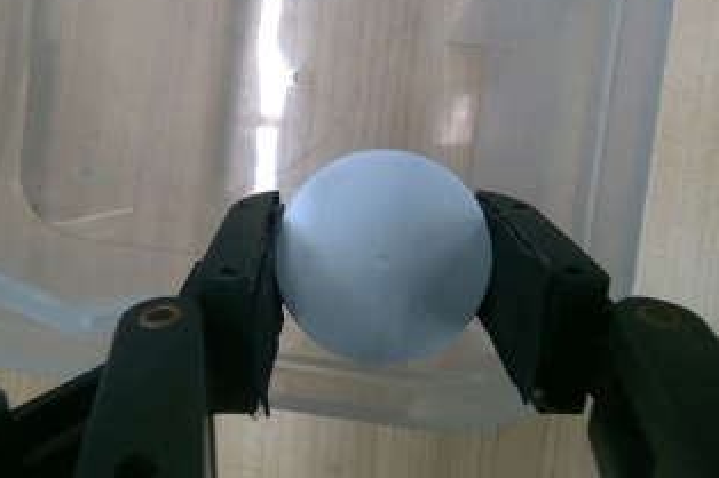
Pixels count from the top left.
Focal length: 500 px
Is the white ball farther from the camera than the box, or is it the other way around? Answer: box
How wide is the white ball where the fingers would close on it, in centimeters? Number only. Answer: 3.9
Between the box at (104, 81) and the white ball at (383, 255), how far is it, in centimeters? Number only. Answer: 15.4
